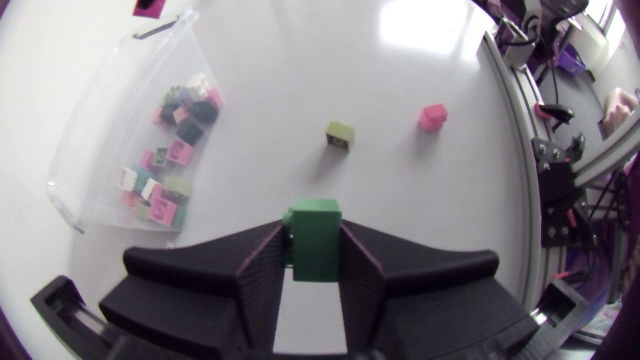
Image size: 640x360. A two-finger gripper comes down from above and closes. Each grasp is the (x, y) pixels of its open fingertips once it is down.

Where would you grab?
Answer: [[334, 159], [348, 122]]

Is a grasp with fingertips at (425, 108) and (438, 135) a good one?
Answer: Yes

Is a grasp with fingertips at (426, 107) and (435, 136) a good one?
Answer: Yes

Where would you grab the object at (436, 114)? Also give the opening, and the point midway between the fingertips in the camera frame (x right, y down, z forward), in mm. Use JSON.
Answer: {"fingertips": [[430, 103], [431, 140]], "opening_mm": 64, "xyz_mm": [166, -58, 279]}

